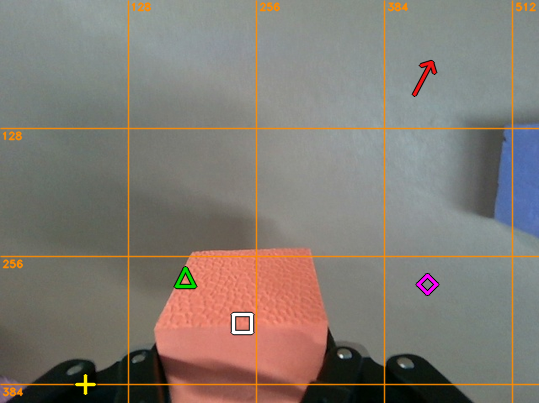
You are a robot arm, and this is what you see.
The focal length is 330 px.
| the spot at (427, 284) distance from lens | 23.1cm |
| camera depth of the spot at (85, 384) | 10.1cm |
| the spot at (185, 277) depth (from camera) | 13.4cm |
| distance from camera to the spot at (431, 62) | 19.7cm |
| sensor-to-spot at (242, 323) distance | 10.7cm |
